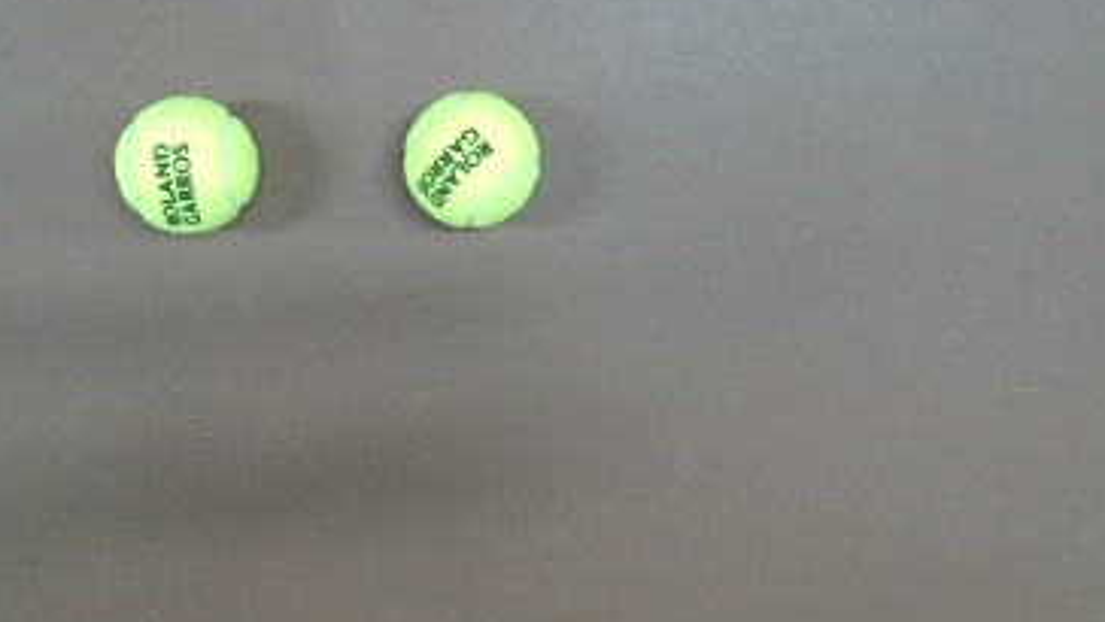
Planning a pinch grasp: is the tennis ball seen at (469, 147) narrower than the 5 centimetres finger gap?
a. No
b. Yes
a.

